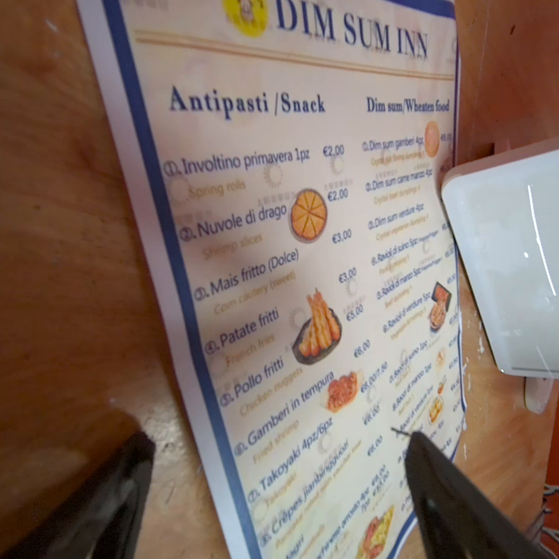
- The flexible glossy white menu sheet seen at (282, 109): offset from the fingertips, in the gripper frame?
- 0.2 cm to the right, 8.5 cm up and 6.2 cm forward.
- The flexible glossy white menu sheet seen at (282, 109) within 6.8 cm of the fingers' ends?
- No.
